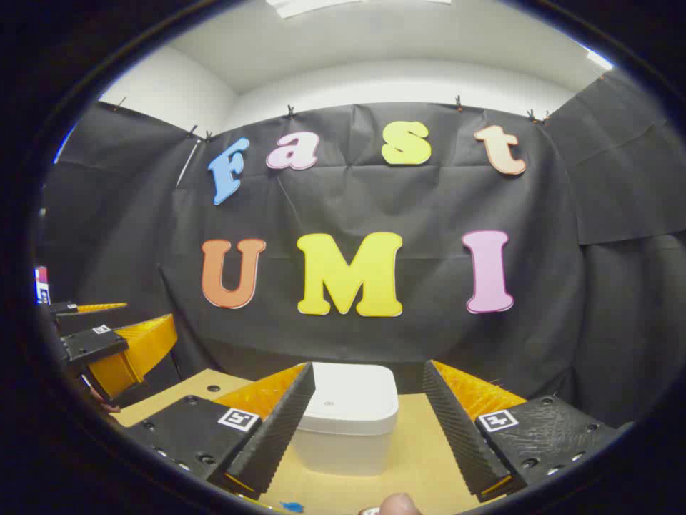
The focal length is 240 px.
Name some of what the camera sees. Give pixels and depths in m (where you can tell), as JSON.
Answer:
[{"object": "small blue scrap", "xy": [291, 507]}, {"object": "white desktop bin", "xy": [344, 419], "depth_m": 0.250}]

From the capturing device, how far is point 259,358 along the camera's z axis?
742 millimetres

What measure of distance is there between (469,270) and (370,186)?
47.6cm

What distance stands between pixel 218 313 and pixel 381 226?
737 mm

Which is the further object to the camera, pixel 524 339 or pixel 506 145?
pixel 506 145

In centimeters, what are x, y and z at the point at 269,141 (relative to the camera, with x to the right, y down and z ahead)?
(-36.5, -61.7, 91.4)

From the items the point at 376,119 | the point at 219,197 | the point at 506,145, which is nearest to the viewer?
the point at 506,145

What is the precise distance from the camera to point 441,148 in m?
0.73

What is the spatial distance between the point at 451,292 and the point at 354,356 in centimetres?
40.0

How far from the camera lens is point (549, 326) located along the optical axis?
1.708ft

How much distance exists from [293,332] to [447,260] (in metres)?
0.59

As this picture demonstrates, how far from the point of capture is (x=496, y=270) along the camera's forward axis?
608mm

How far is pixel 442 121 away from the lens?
74.4cm

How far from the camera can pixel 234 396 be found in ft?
0.29

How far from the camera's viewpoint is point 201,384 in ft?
2.04

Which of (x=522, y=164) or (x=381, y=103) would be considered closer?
(x=522, y=164)

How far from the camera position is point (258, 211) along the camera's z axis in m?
0.85

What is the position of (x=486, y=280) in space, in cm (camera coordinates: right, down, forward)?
(44.8, 8.1, 61.5)
